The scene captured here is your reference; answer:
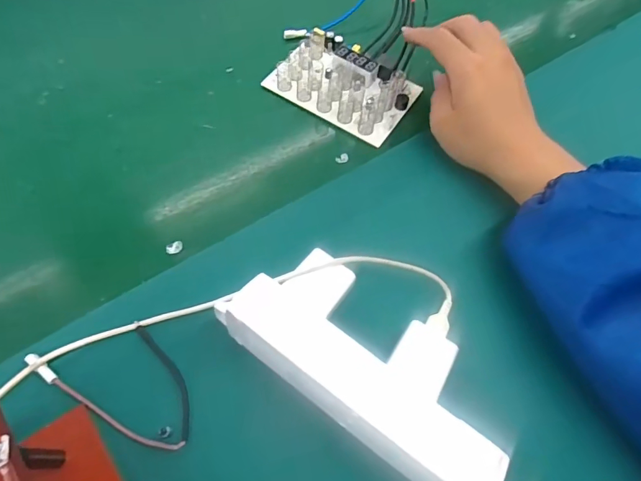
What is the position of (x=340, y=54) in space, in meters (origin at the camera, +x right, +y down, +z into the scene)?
(0.018, -0.173, 0.412)

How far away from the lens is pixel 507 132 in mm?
325

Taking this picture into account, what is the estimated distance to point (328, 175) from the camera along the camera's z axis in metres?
0.38

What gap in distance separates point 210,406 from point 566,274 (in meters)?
0.23

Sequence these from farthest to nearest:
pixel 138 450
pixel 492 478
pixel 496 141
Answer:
pixel 496 141, pixel 138 450, pixel 492 478

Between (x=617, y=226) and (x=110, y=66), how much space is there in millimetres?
432

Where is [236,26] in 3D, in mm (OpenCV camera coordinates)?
(-86, -221, 454)

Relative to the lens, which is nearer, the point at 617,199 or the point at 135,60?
the point at 617,199

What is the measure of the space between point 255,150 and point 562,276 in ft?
0.83

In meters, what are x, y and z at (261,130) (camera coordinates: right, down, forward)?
(-0.052, -0.098, 0.393)

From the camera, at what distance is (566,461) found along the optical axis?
28.2 centimetres

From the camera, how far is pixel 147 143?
0.37 meters

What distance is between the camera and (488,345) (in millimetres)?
329

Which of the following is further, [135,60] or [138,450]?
[135,60]

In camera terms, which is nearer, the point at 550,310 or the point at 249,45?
the point at 550,310

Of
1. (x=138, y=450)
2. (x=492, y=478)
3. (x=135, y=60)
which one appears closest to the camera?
(x=492, y=478)

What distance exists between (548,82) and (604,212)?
0.43 metres

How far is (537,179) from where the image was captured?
31.8 cm

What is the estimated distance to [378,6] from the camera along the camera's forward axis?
43.1cm

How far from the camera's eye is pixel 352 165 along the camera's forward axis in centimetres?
38.1

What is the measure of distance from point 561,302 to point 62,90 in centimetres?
43.1

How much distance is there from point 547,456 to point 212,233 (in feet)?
0.93

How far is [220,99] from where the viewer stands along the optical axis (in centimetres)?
40.3
